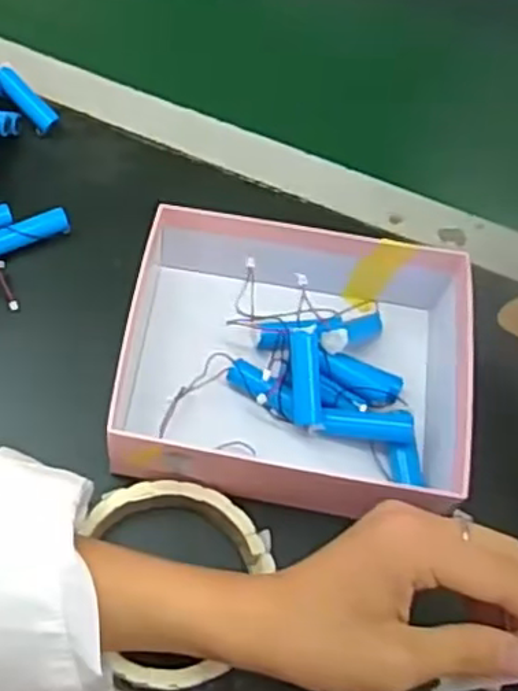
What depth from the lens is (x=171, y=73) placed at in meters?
1.844

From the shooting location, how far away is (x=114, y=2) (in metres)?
1.849

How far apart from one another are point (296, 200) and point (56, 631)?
0.297 meters

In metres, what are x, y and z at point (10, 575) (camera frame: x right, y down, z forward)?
(-0.099, 0.092, 0.306)

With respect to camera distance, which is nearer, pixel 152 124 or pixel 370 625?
pixel 370 625

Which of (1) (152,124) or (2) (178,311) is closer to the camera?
(2) (178,311)

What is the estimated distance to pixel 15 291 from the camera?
0.448m

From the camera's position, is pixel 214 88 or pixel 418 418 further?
pixel 214 88

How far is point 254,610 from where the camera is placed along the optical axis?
308mm

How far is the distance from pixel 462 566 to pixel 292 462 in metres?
0.130

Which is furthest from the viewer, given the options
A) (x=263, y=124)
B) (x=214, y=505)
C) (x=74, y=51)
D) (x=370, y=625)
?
(x=74, y=51)

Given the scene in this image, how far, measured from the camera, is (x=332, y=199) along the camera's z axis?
0.512 metres

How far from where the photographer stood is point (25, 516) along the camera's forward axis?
0.322m

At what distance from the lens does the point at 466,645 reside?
299mm

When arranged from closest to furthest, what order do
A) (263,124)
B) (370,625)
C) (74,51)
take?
(370,625), (263,124), (74,51)

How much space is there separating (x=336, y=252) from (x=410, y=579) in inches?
7.78

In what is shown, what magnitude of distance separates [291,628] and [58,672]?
0.096m

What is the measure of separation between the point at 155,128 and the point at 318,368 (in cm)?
21.2

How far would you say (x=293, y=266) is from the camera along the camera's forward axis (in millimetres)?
452

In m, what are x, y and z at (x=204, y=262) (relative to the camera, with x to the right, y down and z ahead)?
(-0.032, -0.048, 0.462)

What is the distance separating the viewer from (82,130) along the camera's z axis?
1.655ft

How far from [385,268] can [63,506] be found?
0.216m

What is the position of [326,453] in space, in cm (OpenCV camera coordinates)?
(3.3, 5.5, 42.0)
